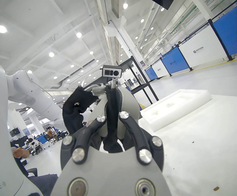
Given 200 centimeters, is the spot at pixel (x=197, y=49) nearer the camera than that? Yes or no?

No

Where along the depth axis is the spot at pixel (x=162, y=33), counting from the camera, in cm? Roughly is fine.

The depth is 550 centimeters.

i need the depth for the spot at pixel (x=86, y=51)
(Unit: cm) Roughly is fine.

Looks like 527 centimeters.

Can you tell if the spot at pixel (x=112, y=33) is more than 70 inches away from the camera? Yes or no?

Yes

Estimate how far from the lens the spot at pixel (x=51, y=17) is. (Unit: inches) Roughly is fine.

109 inches, roughly.

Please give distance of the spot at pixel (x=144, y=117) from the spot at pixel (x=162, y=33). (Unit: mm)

The distance is about 7197 millimeters.

